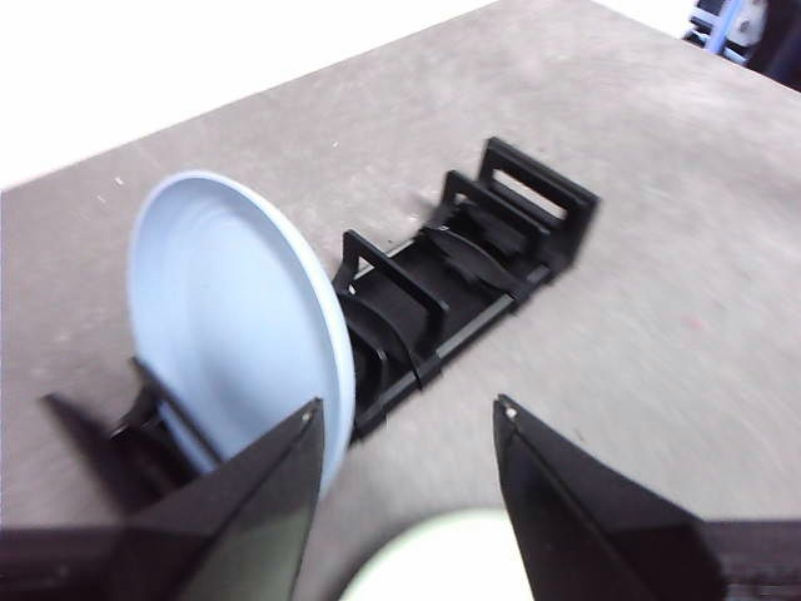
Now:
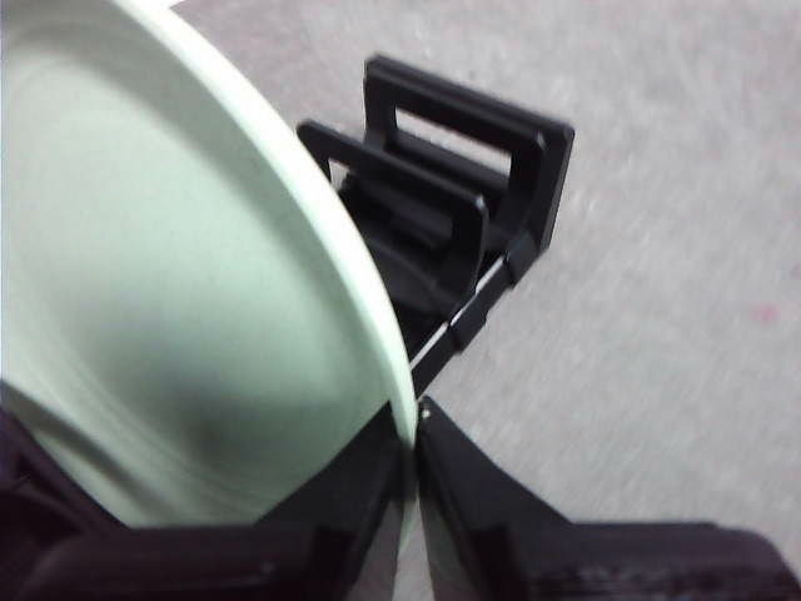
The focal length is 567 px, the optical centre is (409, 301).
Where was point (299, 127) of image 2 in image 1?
[444, 171]
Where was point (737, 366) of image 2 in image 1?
[672, 349]
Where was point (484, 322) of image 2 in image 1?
[530, 302]
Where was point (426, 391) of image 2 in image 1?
[491, 332]
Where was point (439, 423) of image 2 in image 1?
on the gripper
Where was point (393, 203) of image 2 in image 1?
[486, 223]
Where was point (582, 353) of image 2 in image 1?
[584, 328]
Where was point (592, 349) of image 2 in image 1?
[590, 327]
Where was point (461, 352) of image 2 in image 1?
[514, 315]
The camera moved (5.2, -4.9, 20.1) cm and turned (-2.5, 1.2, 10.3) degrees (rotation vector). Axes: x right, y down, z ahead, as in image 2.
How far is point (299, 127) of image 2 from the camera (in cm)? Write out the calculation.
In image 1: (444, 171)
Lens distortion: small
Corrected for the turn = (444, 171) rotated by (2.5, -1.2, -10.3) degrees = (406, 142)
Parallax in x = 406 − 299 = 107 px
Pixels from centre = 406 − 409 = -3 px
Depth = (focal length × move right − pixels from centre × move ahead) ÷ parallax = (567 × 5.2 − (-3) × 20.1) ÷ 107 = (2948.4 − (-60.3)) ÷ 107 = 3008.7 ÷ 107 = 28.1 cm
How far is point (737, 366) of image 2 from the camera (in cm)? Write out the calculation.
In image 1: (672, 349)
Lens distortion: small
Corrected for the turn = (672, 349) rotated by (2.5, -1.2, -10.3) degrees = (660, 278)
Parallax in y = 278 − 366 = -88 px
Pixels from centre = 278 − 301 = -23 px
Depth = (focal length × move down − pixels from centre × move ahead) ÷ parallax = (567 × (-4.9) − (-23) × 20.1) ÷ (-88) = (-2778.3 − (-462.3)) ÷ (-88) = -2316 ÷ (-88) = 26.3 cm
